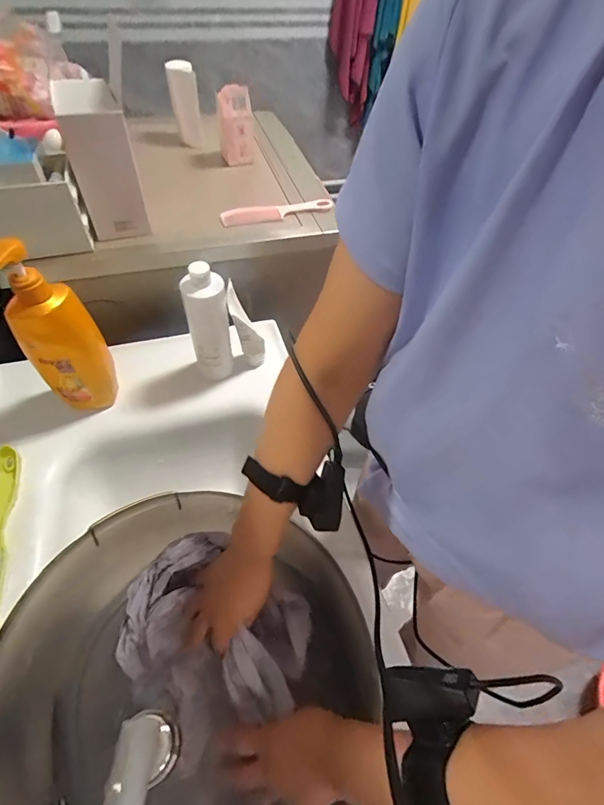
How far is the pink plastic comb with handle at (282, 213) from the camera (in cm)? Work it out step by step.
Edges: (220, 219), (332, 206)
Actual size ~ 21.1 cm
Size in pixels = sqrt((332 - 220)**2 + (219 - 206)**2) = 113 px
Focal length ~ 400 px
Distance = focal length * actual size / size in pixels = 400 * 21.1 / 113 = 74.7 cm
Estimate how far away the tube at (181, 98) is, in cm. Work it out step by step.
Edges: (177, 59), (194, 148)
Actual size ~ 18.4 cm
Size in pixels = sqrt((194 - 177)**2 + (148 - 59)**2) = 91 px
Distance = focal length * actual size / size in pixels = 400 * 18.4 / 91 = 80.9 cm
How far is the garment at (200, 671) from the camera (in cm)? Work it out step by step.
Edges: (168, 545), (276, 720)
Actual size ~ 23.9 cm
Size in pixels = sqrt((276 - 168)**2 + (720 - 545)**2) = 206 px
Distance = focal length * actual size / size in pixels = 400 * 23.9 / 206 = 46.4 cm
